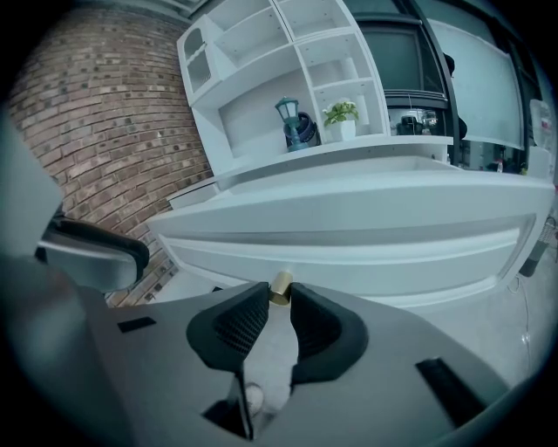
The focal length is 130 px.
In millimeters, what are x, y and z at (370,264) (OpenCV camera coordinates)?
(74, 37, 94)

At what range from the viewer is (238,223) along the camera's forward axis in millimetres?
118

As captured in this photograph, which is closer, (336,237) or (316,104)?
(336,237)

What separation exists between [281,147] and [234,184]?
64.9 centimetres

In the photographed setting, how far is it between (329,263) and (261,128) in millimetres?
1040

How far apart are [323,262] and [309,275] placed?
19mm

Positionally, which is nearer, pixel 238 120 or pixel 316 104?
pixel 316 104

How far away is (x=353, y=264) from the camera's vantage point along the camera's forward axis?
9.8 centimetres

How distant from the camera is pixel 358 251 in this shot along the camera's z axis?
0.319 ft

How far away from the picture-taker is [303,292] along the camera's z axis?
3.40 inches

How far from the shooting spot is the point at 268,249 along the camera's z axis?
0.118 metres

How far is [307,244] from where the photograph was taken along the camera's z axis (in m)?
0.108

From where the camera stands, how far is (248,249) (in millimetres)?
124

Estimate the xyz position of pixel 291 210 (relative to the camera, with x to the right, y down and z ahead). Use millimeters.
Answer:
(8, -6, 101)

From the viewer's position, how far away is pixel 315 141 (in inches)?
24.35

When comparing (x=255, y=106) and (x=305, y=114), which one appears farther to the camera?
(x=255, y=106)

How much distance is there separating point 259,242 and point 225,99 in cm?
110.5

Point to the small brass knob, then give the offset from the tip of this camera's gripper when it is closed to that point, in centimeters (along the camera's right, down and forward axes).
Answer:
(280, 287), offset (0.7, 0.5, -0.2)
